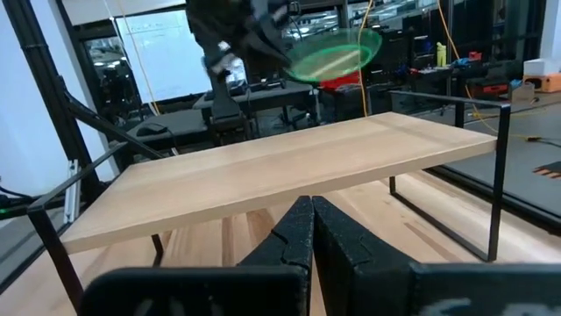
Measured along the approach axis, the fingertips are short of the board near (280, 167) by 7 inches.
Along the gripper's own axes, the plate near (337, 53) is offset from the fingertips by 2 inches right, 2 inches up and 13 inches forward.
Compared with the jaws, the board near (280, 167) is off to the left.
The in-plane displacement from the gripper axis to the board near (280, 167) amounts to 1 inch left and 2 inches down.
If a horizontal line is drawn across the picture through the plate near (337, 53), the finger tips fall below it.
